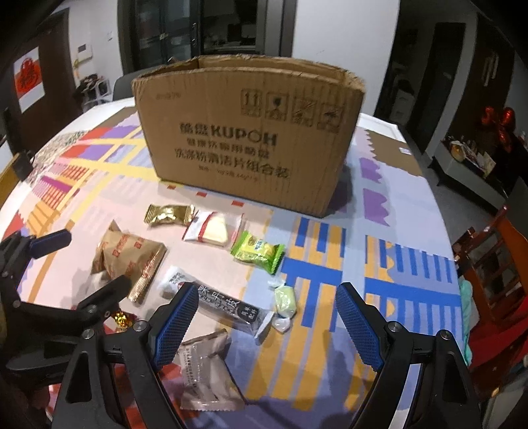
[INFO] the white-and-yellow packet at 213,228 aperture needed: 3.7 centimeters
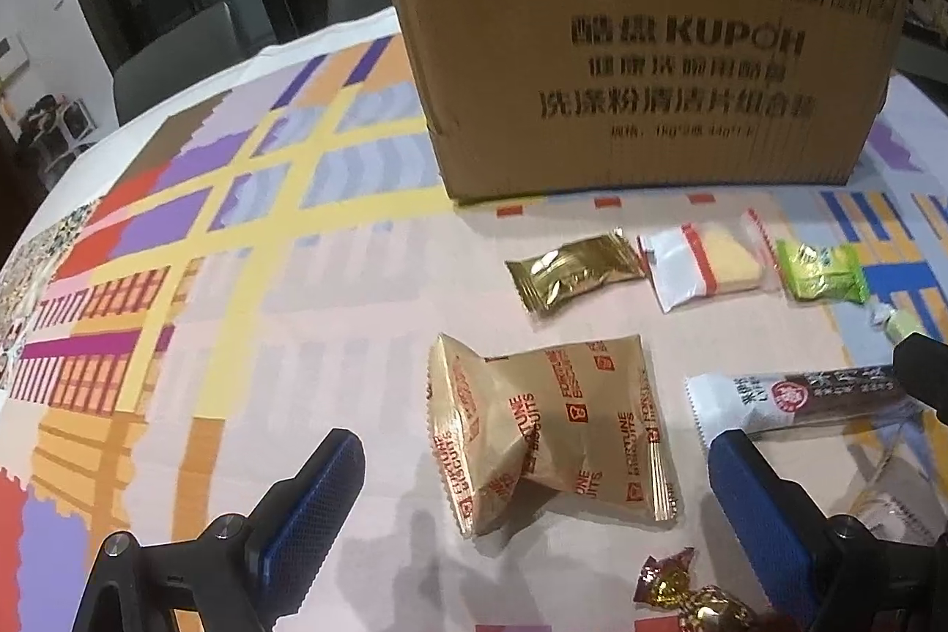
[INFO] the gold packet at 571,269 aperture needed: 2.3 centimeters
